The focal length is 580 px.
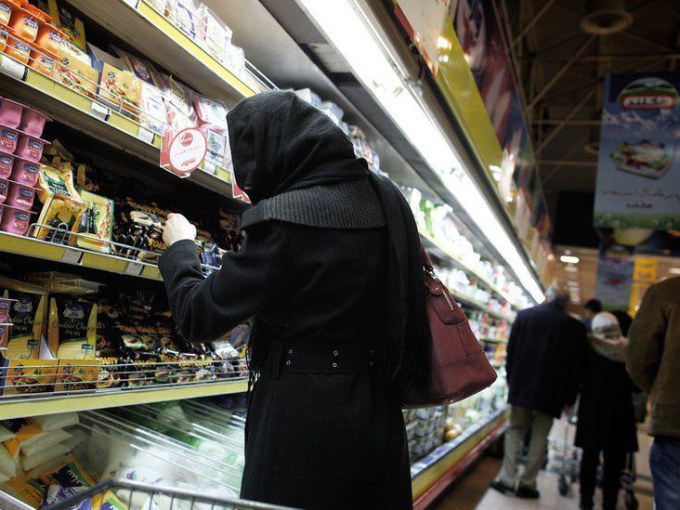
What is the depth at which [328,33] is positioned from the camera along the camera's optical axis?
2.03 metres

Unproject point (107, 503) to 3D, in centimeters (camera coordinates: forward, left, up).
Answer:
(155, 63, -68)

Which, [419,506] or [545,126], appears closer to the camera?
[419,506]

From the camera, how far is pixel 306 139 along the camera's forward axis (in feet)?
4.55

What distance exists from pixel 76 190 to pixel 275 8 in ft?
3.31

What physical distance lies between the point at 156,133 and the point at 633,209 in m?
6.29

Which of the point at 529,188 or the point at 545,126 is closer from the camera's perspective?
the point at 529,188

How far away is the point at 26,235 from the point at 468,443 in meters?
4.61

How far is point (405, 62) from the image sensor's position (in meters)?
2.40

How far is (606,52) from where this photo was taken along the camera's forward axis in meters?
9.35

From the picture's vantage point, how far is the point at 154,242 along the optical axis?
179 cm

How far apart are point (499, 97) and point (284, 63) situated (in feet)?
8.43

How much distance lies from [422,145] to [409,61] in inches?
26.5

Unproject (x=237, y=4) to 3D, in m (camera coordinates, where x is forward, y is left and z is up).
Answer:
(2.09, 0.37, 0.91)

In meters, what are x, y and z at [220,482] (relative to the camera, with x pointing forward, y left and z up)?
(1.82, 0.38, -0.72)

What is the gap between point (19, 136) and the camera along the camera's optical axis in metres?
1.32

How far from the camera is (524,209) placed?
693cm

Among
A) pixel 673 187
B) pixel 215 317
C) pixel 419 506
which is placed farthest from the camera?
pixel 673 187

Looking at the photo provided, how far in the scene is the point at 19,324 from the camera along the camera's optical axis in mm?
1506

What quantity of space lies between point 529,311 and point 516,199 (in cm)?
133

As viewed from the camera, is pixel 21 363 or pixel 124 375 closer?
pixel 21 363

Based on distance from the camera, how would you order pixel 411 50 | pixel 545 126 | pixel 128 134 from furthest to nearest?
pixel 545 126 > pixel 411 50 > pixel 128 134

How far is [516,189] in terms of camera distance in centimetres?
597
